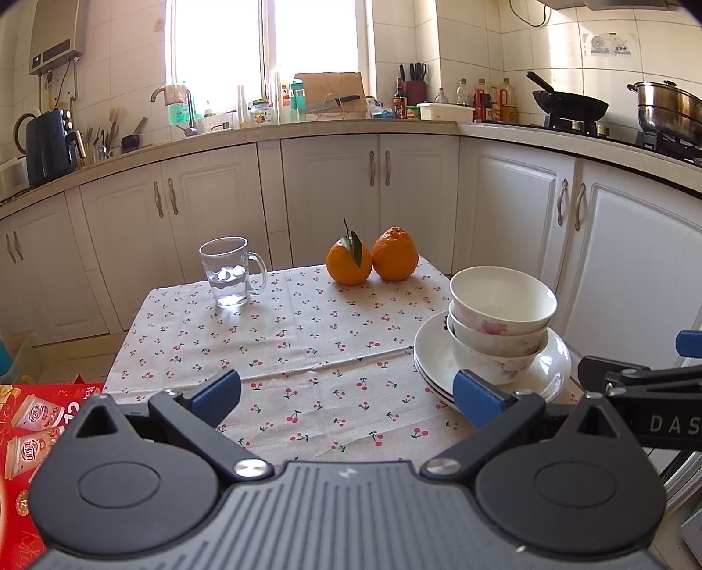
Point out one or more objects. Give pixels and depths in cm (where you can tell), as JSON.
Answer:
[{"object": "red box", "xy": [31, 421]}, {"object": "cherry-print table", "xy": [307, 351], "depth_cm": 40.9}]

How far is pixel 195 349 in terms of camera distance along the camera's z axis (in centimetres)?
41.1

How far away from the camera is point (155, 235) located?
109.8 centimetres

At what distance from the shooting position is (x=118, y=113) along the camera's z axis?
3.734 ft

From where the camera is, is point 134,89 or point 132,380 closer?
point 132,380

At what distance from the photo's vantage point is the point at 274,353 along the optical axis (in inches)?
16.04

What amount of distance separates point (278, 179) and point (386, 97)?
86.6 cm

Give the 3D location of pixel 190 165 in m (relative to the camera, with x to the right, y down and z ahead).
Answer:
(-0.570, -0.470, 1.025)

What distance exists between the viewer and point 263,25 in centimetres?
124.9

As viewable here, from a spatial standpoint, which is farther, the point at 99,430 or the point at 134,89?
the point at 134,89

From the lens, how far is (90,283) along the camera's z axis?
3.545 feet

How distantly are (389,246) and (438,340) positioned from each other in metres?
0.218

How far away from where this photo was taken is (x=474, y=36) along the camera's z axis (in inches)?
48.08

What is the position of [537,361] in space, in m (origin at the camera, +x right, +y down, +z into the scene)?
(0.228, 0.079, 0.339)

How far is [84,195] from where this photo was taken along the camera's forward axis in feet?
3.021

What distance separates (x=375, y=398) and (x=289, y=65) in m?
1.737

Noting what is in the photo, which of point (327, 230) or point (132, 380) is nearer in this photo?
point (132, 380)

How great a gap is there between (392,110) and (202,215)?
1.102 m
